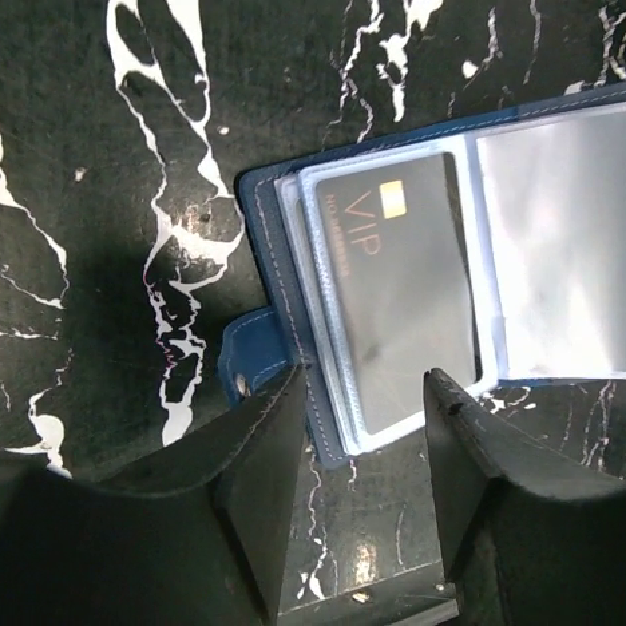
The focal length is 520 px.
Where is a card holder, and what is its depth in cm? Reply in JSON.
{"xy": [289, 224], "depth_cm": 15.2}
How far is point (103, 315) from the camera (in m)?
0.139
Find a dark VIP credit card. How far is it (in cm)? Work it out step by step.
Pixel: (392, 221)
Endpoints: (383, 166), (422, 400)
Span in pixels = √((422 − 383)² + (400 − 166)²) = 237 px
Actual span ≈ 8.2 cm
Depth = focal length × actual span ÷ span in pixels = 520 × 8.2 ÷ 237 = 18.0 cm
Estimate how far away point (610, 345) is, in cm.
18.1
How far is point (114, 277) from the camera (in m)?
0.139
